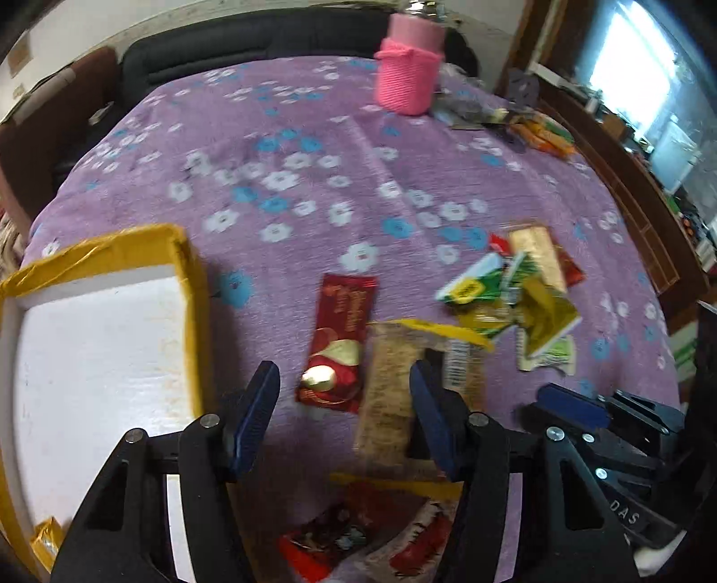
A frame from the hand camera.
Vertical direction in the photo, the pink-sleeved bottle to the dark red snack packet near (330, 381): down.
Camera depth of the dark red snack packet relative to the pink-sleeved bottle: closer.
